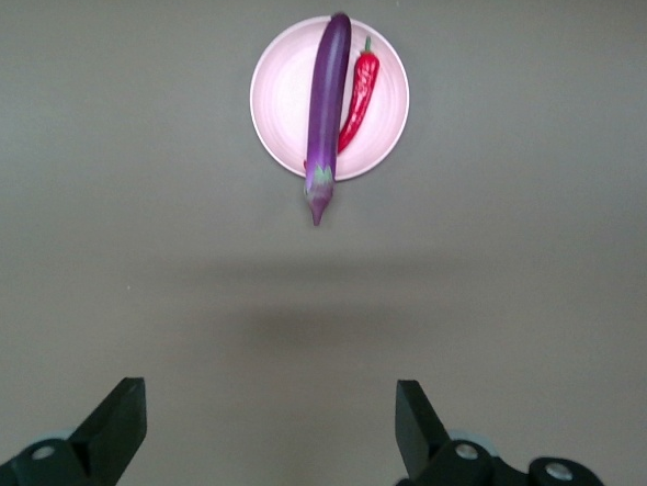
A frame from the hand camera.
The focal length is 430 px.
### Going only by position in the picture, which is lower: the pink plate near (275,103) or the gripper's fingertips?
The gripper's fingertips

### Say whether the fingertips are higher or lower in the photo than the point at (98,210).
Lower

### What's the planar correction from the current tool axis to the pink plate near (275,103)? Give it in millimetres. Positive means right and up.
[-21, 187]

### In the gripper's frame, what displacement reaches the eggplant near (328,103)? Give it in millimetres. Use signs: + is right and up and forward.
[43, 176, 342]

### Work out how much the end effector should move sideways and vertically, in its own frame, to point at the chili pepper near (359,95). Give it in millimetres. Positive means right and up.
[83, 191]

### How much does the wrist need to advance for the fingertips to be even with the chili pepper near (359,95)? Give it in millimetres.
375

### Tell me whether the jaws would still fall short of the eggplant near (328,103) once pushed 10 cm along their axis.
Yes

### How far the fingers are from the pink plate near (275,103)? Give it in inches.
17.5

